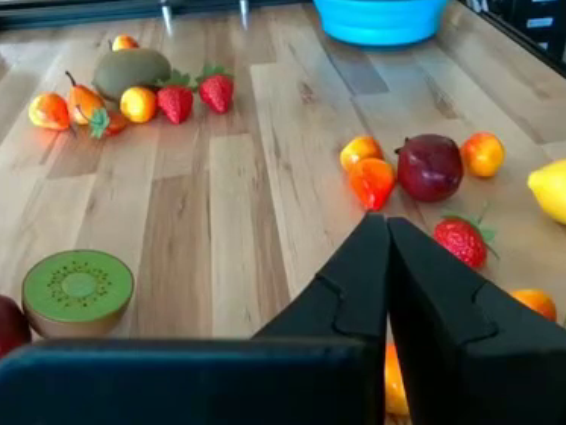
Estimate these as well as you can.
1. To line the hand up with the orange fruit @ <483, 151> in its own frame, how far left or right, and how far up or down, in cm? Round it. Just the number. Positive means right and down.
+10, +6
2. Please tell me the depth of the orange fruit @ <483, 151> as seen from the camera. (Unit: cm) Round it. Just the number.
37
